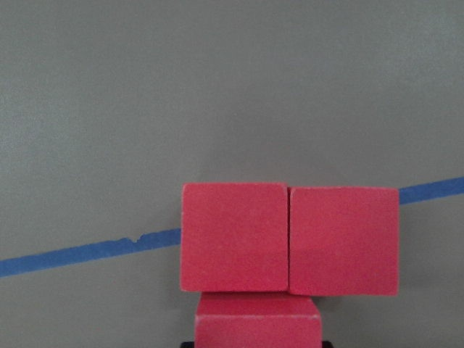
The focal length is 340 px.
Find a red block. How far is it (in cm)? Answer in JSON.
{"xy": [278, 319], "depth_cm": 14.0}
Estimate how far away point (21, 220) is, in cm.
20.4
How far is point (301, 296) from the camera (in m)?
0.158
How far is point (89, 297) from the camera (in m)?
0.202
